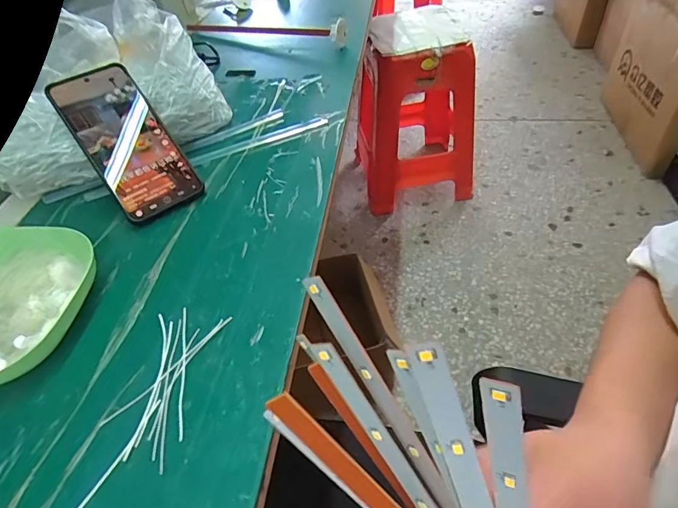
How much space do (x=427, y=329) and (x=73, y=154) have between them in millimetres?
954

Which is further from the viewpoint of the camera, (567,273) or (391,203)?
(391,203)

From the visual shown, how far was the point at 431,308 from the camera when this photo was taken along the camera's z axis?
3.979ft

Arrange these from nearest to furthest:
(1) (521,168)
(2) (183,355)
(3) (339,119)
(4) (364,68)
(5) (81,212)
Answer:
(2) (183,355) → (5) (81,212) → (3) (339,119) → (4) (364,68) → (1) (521,168)

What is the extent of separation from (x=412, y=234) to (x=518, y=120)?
0.838 metres

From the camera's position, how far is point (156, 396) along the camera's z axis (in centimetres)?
29.1

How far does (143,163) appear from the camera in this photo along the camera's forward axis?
0.422 m

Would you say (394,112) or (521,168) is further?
(521,168)

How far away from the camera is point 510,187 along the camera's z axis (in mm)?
1518

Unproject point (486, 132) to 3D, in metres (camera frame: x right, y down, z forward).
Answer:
(0.630, -0.519, 1.802)

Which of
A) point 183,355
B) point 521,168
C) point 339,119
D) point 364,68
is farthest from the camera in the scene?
point 521,168

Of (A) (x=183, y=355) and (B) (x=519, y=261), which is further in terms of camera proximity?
(B) (x=519, y=261)

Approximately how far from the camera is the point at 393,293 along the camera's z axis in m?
1.267

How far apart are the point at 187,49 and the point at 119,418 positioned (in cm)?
40.8

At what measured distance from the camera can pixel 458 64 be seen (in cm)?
118.7

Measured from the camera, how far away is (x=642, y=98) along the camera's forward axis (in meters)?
1.471

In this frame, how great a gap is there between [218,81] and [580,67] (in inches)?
85.32

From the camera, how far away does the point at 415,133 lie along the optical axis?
1745 millimetres

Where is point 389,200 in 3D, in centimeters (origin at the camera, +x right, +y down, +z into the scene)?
(17.8, -19.1, 149.9)

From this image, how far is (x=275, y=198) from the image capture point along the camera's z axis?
0.424 m

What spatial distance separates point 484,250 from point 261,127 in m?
1.001

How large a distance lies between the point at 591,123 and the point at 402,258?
1088 mm

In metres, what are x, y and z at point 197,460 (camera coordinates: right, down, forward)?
(-0.085, 0.125, 0.263)
